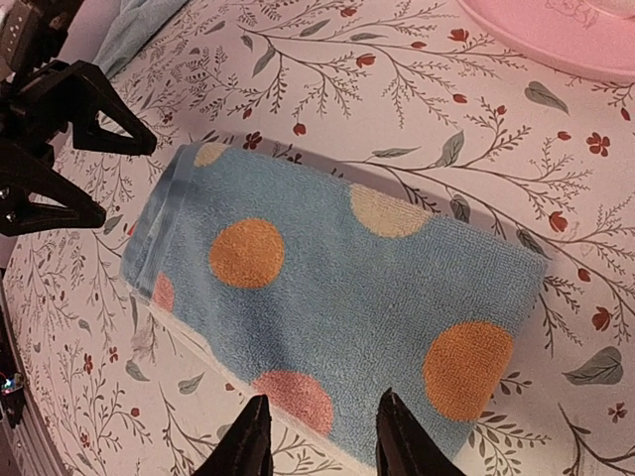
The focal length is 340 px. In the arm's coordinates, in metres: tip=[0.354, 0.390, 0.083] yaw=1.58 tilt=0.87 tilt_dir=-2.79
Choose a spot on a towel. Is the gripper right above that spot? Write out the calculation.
Towel: pixel (327, 293)
Spot straight below the gripper: (371, 390)
Offset right in the picture ≈ -0.020 m
Offset up in the picture ≈ 0.049 m
Picture right, in the arm's axes = (cos(yaw), sin(yaw)) = (cos(1.58), sin(1.58)) = (-0.009, 1.000)
Picture up, in the arm's axes = (-sin(yaw), cos(yaw)) = (-1.000, -0.009)
Move = offset right × picture right + offset up × picture up = -0.020 × (-0.009, 1.000) + 0.049 × (-1.000, -0.009) = (-0.049, -0.020) m
Target = tip + move = (0.354, 0.390) + (-0.049, -0.020) = (0.305, 0.370) m
Length of the move = √((-0.049)² + (-0.020)²) = 0.053 m
Lined up (within 0.02 m)? 0.053 ≥ 0.02, so no
